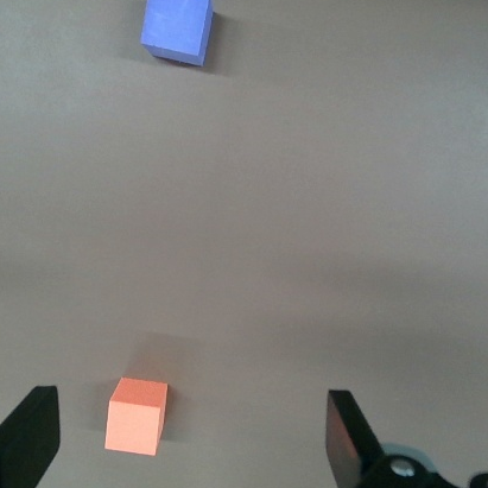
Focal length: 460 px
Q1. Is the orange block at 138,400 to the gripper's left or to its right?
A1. Left

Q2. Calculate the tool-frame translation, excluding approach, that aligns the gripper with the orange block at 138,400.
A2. Left 91 mm, down 182 mm

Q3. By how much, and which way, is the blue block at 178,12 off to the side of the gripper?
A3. Left 34 mm

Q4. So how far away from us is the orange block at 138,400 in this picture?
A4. Approximately 539 mm

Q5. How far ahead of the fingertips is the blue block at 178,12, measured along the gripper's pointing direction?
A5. Approximately 316 mm

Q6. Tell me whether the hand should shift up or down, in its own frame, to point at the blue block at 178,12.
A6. Up

